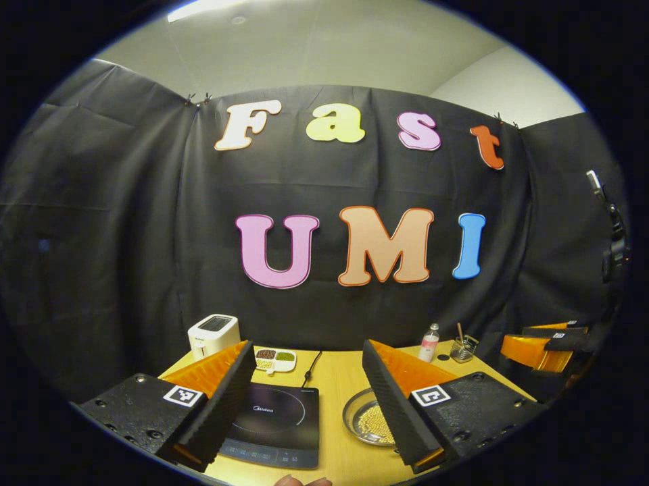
Estimate the camera's range to the spot at [414, 339]. Round it.
About 0.75 m
The spot at [215, 202] is how far from the camera? Round it.
About 0.70 m
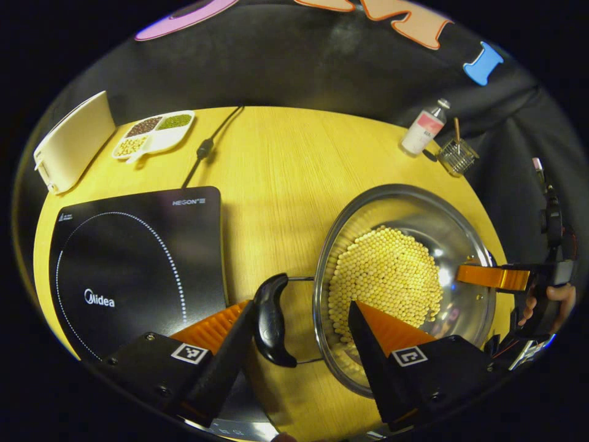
Estimate the camera's range to the spot at [237, 279]. Round it.
About 0.18 m
The spot at [151, 167] is how far from the camera? Round it.
About 0.22 m
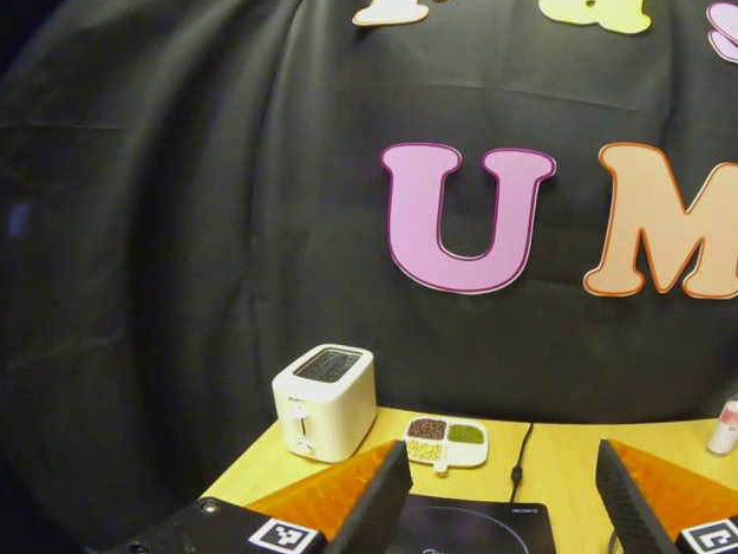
Estimate the camera's range to the spot at [544, 388]. Round it.
About 0.62 m
The spot at [703, 360] is how far from the camera? Round it.
About 0.50 m
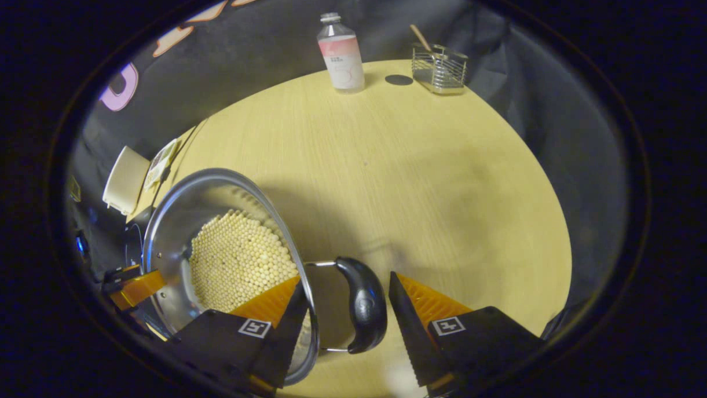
Estimate the camera's range to the spot at [277, 234]. Round it.
About 0.18 m
The spot at [297, 210] is how far from the camera? Round it.
About 0.20 m
